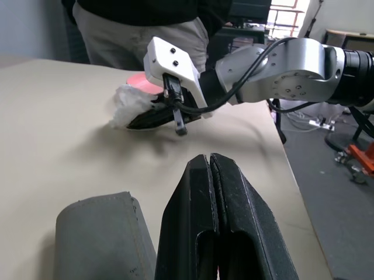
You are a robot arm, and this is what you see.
camera to the crumpled tissue near (129, 105) distance pls 294 millimetres
Need depth of point (161, 84) from the camera. 245 millimetres
What is the depth value of point (148, 51)? 241 millimetres
How far from the camera would you say point (155, 130) is? 330 millimetres
Depth reading at point (274, 183)? 258 millimetres
Check which of point (157, 59) and point (127, 203) is farther from the camera. point (157, 59)
